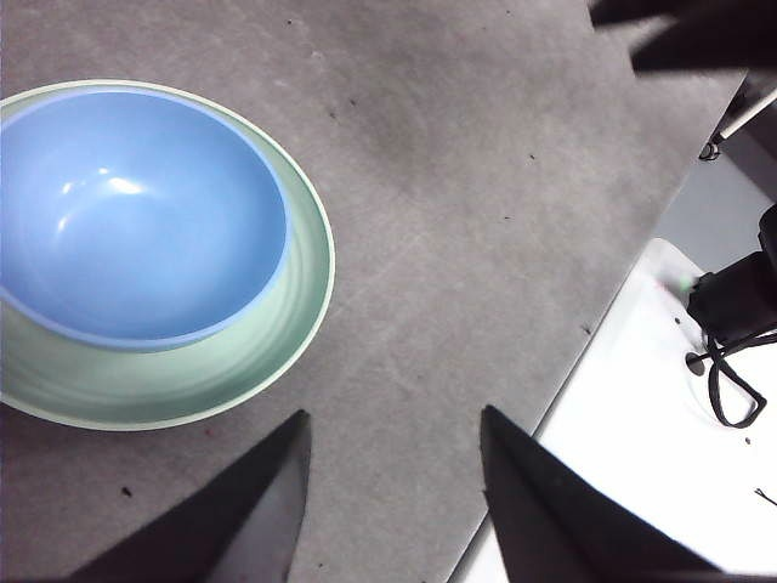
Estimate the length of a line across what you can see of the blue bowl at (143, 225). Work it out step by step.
Actual span ≈ 12.5 cm
Edge pixels: (145, 90), (145, 350)
Apparent span = 350 − 90 = 260 px
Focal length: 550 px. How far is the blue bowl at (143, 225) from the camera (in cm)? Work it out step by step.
Distance = focal length × actual span ÷ apparent span = 550 × 12.5 ÷ 260 = 26.4 cm
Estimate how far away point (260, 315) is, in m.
0.294
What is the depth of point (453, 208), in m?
0.417
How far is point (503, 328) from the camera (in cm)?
38.9
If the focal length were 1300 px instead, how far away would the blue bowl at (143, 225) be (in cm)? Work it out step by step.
Distance = focal length × actual span ÷ apparent span = 1300 × 12.5 ÷ 260 = 62.5 cm
